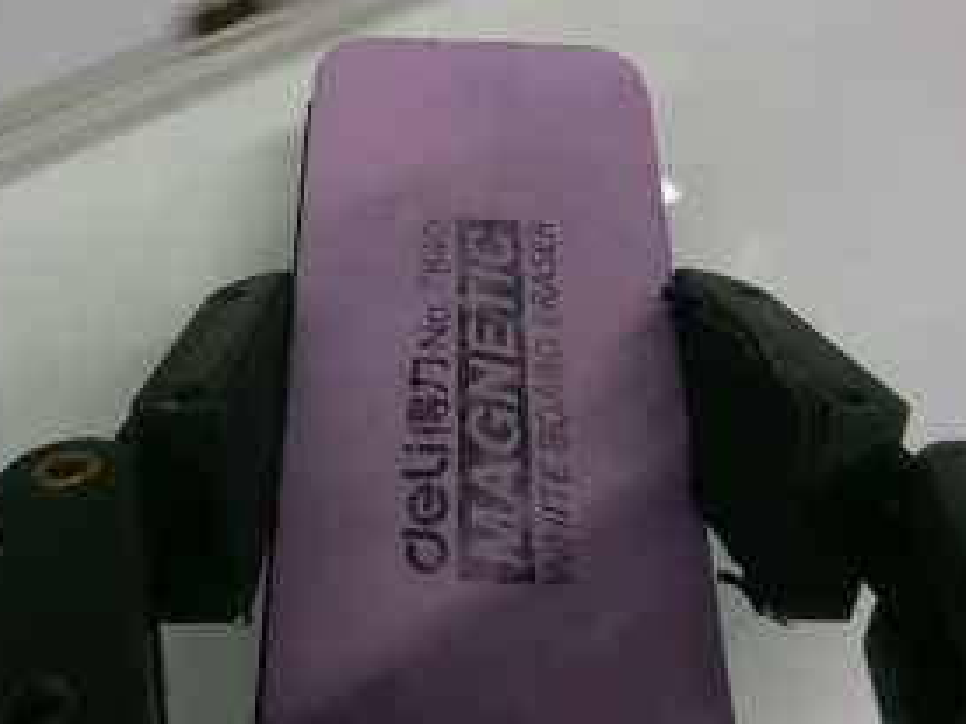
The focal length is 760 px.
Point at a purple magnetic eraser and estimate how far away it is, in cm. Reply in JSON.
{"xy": [495, 568], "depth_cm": 7.8}
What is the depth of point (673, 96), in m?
0.149
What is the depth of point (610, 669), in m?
0.074
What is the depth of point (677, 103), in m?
0.149
